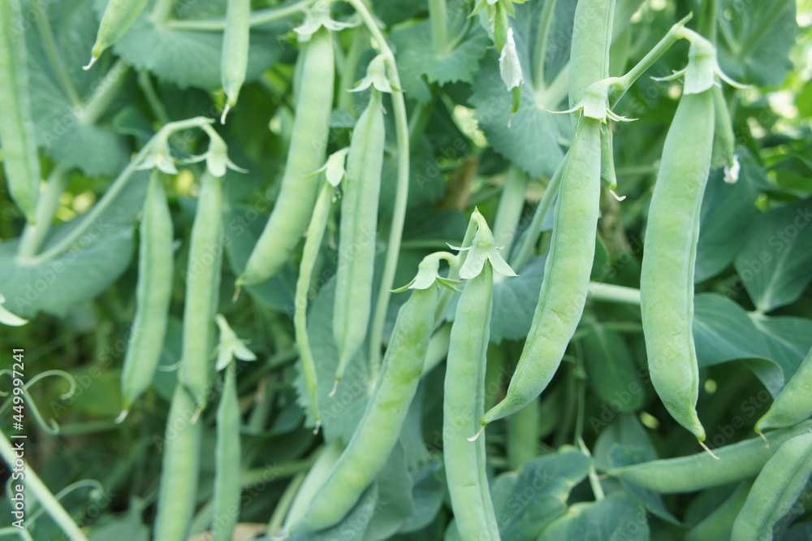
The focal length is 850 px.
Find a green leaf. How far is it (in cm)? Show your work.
Position in the image: (601, 521)
Edge pixels: (544, 529), (645, 515)
Apparent span = sqrt((645 - 544)^2 + (529 - 515)^2) = 102 px
Actual span ≈ 2.6 cm
Distance from the camera = focal length * actual span / apparent span = 850 * 2.6 / 102 = 21.7 cm
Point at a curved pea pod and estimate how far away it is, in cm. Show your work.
Position in the image: (676, 259)
Edge pixels: (671, 415), (686, 96)
Apparent span = sqrt((686 - 671)^2 + (415 - 96)^2) = 319 px
Actual span ≈ 6.5 cm
Distance from the camera = focal length * actual span / apparent span = 850 * 6.5 / 319 = 17.3 cm
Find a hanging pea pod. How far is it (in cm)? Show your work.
Position in the image: (150, 295)
Edge pixels: (123, 414), (160, 175)
Apparent span = sqrt((160 - 123)^2 + (414 - 175)^2) = 242 px
Actual span ≈ 6.8 cm
Distance from the camera = focal length * actual span / apparent span = 850 * 6.8 / 242 = 23.9 cm
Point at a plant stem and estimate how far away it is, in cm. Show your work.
Position in the image: (43, 214)
Edge pixels: (24, 257), (62, 168)
Apparent span = sqrt((62 - 24)^2 + (257 - 168)^2) = 97 px
Actual span ≈ 3.1 cm
Distance from the camera = focal length * actual span / apparent span = 850 * 3.1 / 97 = 27.2 cm
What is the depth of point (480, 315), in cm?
18.7
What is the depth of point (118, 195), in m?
0.277
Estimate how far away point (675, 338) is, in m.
0.173
